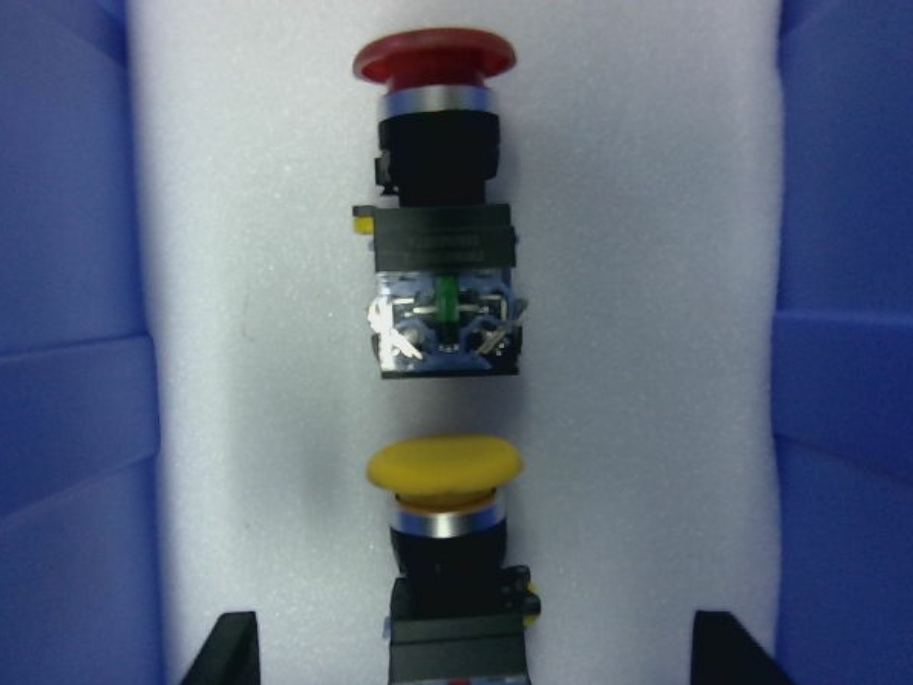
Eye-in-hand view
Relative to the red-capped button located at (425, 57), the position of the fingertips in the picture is lower.
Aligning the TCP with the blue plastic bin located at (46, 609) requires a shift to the left.
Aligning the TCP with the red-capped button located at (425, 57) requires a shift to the left.
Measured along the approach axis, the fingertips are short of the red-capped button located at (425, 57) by 1 cm.
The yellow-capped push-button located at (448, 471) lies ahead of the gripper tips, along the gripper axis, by 1 cm.
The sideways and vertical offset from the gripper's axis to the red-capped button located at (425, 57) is 1 cm left and 13 cm up.
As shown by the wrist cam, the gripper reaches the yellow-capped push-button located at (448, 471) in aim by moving up.
